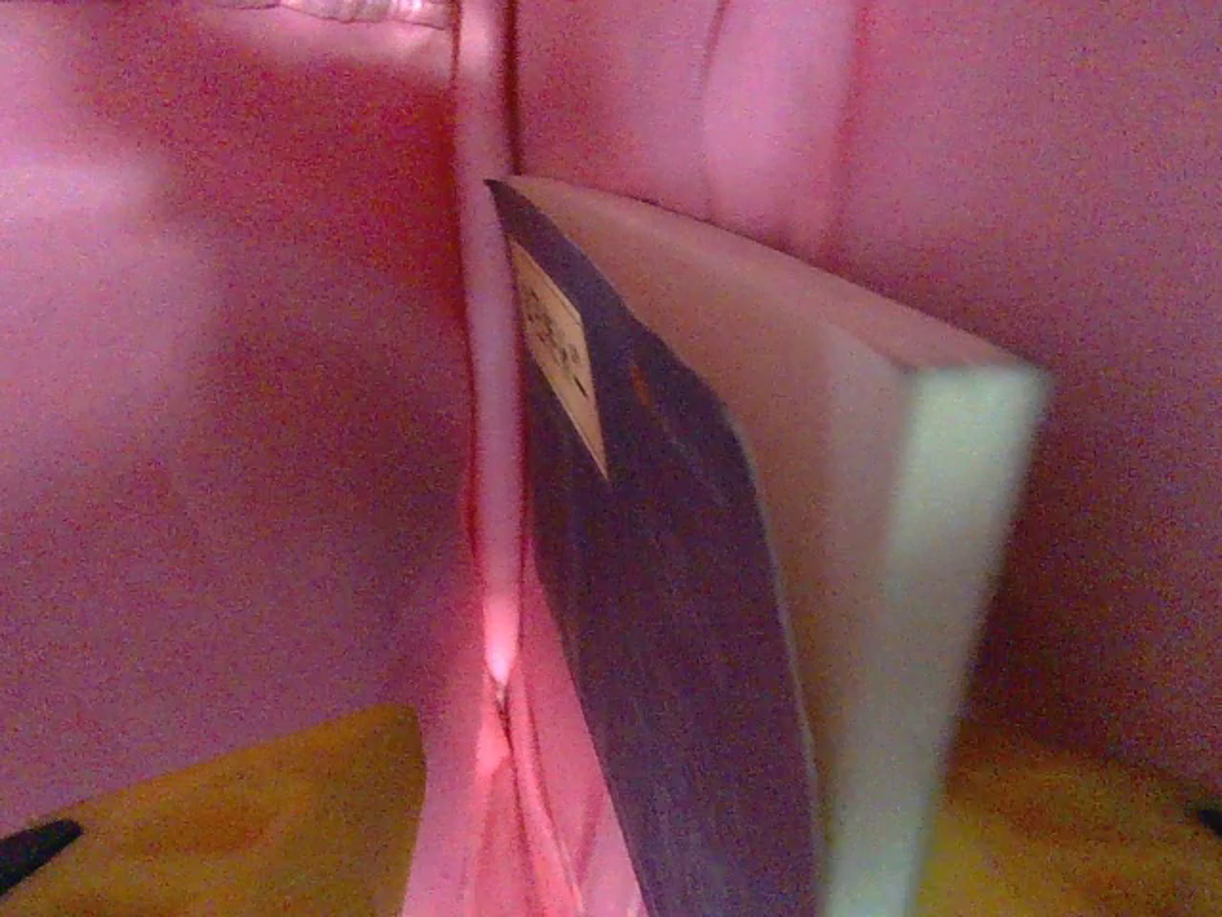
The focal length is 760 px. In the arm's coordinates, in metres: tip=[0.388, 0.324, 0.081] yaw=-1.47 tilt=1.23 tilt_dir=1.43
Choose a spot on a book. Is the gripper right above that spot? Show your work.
Book: at (778, 459)
Spot straight below the gripper: (682, 732)
Gap right in the image ~ 0.015 m
Gap up in the image ~ 0.039 m
Image right, in the arm's axes = (cos(yaw), sin(yaw)) = (cos(-1.47), sin(-1.47)) = (0.101, -0.995)
Image up, in the arm's axes = (-sin(yaw), cos(yaw)) = (0.995, 0.101)
Move = gap right * image right + gap up * image up = 0.015 * (0.101, -0.995) + 0.039 * (0.995, 0.101) = (0.040, -0.011) m
New position = tip + move = (0.388, 0.324) + (0.040, -0.011) = (0.428, 0.313) m
Length of the move = sqrt(0.040**2 + (-0.011)**2) = 0.041 m
Lined up (within 0.02 m)? 0.041 >= 0.02, so no
